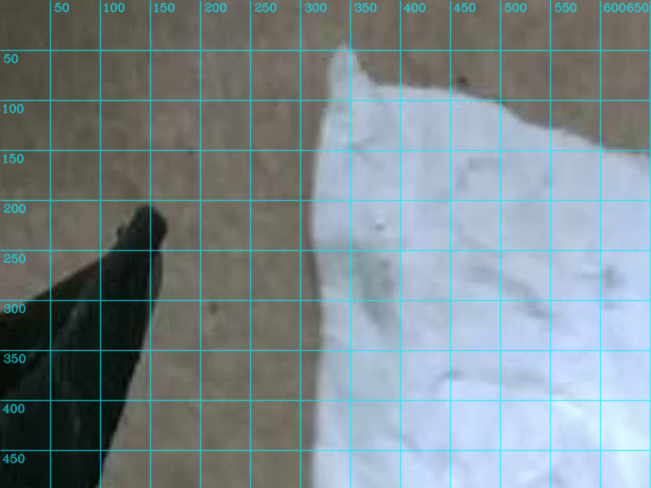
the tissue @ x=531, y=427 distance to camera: 17 cm
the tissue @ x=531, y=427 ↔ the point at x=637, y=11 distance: 14 cm
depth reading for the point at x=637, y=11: 25 cm
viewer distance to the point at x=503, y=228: 20 cm
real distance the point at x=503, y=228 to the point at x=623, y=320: 4 cm
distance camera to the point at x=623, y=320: 19 cm
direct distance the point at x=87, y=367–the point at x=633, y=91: 19 cm
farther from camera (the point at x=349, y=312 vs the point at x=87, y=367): the point at x=349, y=312
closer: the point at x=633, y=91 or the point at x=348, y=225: the point at x=348, y=225
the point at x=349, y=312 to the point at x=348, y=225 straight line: 2 cm
